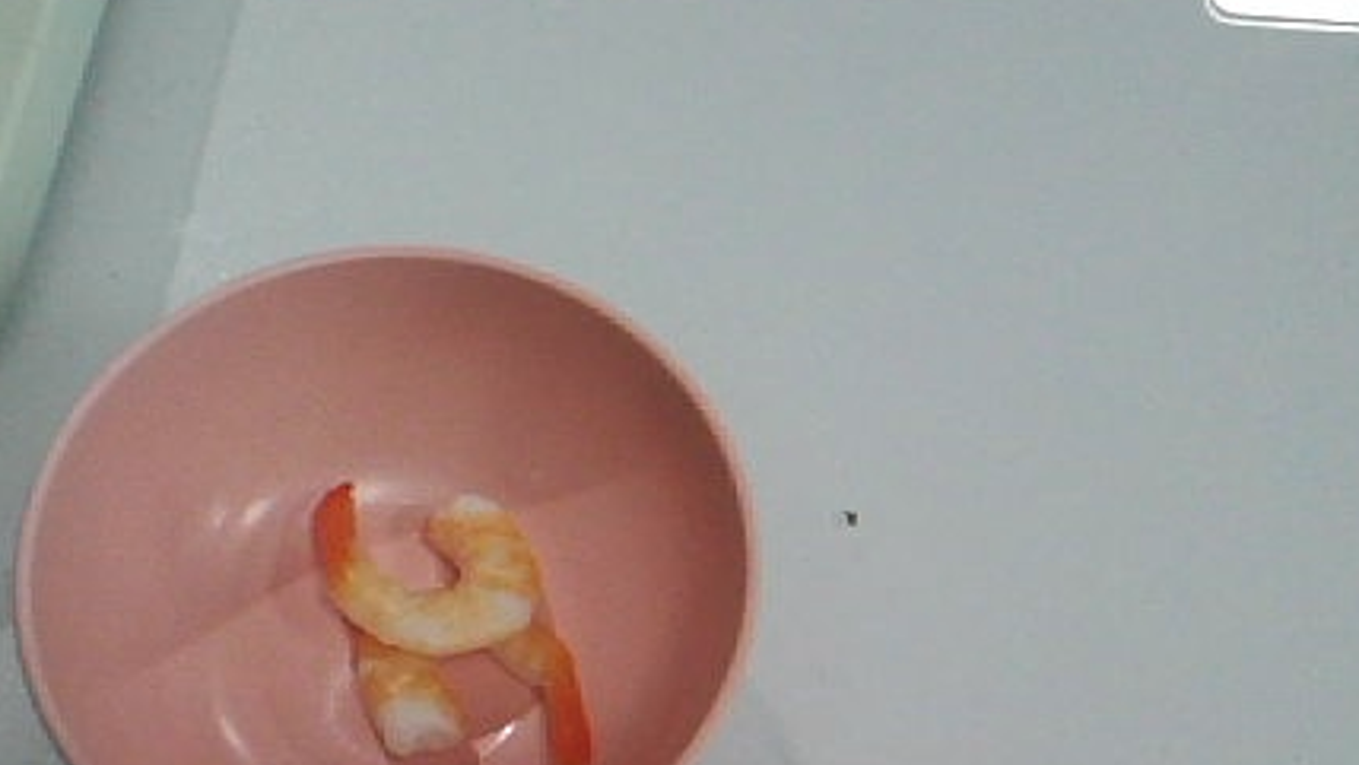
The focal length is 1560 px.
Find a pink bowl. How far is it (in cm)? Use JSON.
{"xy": [420, 372], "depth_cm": 33.1}
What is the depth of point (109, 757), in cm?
27.4
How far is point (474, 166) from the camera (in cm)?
40.2
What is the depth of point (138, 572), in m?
0.31
